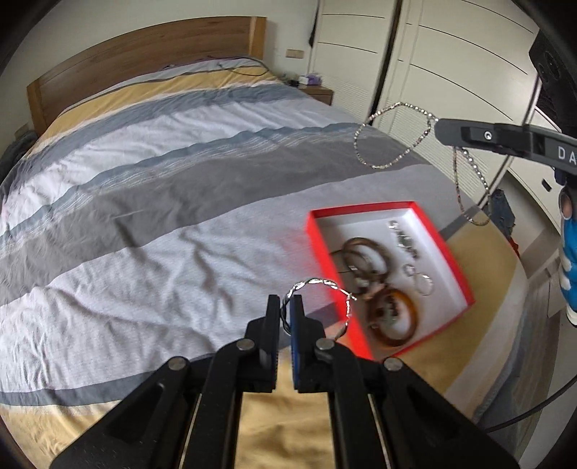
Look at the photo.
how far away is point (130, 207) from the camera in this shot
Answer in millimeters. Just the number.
301
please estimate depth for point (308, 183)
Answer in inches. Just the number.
14.7
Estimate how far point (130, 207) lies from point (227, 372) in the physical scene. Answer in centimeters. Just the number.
35.5
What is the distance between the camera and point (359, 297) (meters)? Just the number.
0.255
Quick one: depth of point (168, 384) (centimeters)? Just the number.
5.1
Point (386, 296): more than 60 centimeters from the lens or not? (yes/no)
No
